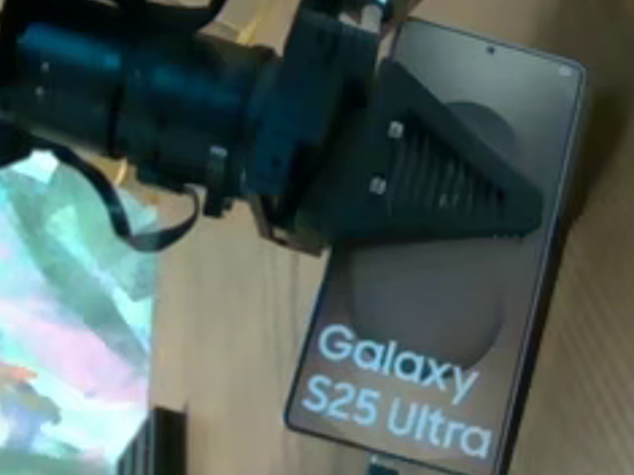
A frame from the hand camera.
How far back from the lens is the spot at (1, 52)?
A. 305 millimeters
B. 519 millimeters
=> A.
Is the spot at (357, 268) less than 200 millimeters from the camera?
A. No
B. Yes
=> A.
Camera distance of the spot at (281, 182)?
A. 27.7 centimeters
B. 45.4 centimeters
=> A.
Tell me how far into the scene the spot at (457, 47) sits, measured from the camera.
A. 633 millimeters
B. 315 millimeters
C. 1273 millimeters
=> B.
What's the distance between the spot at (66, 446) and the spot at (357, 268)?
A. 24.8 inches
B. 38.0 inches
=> B.
